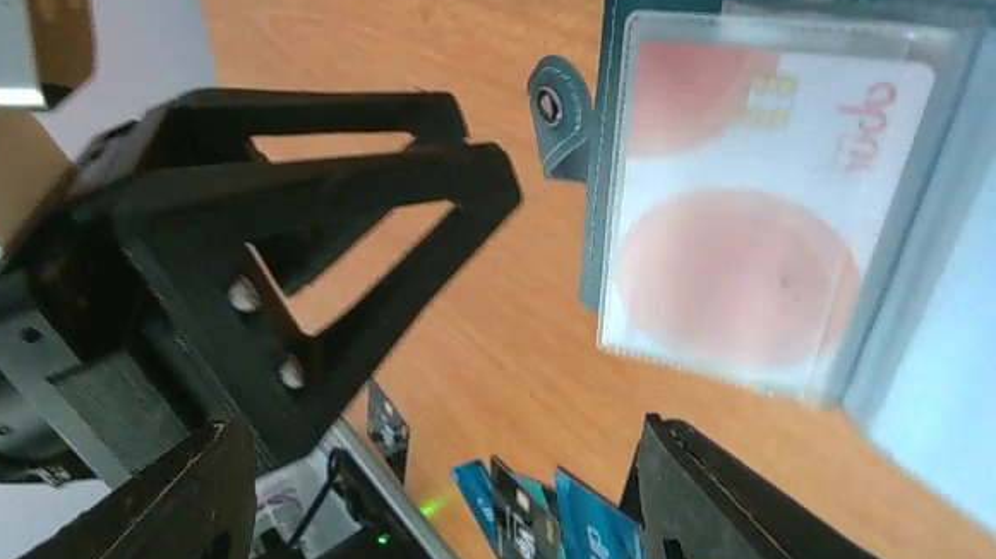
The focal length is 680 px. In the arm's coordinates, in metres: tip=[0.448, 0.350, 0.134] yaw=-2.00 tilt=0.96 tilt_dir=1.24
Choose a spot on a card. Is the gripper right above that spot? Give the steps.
Card: at (602, 537)
Spot straight below the gripper: (829, 235)
Error right in the image ≈ -0.057 m
Error up in the image ≈ -0.197 m
Image right, in the arm's axes = (cos(yaw), sin(yaw)) = (cos(-2.00), sin(-2.00)) = (-0.416, -0.909)
Image up, in the arm's axes = (-sin(yaw), cos(yaw)) = (0.909, -0.416)
Move = error right × image right + error up × image up = -0.057 × (-0.416, -0.909) + (-0.197) × (0.909, -0.416) = (-0.155, 0.134) m
Target = tip + move = (0.448, 0.350) + (-0.155, 0.134) = (0.293, 0.484) m
Distance to move = √((-0.155)² + 0.134²) = 0.205 m
Lined up (within 0.02 m)? 0.205 ≥ 0.02, so no
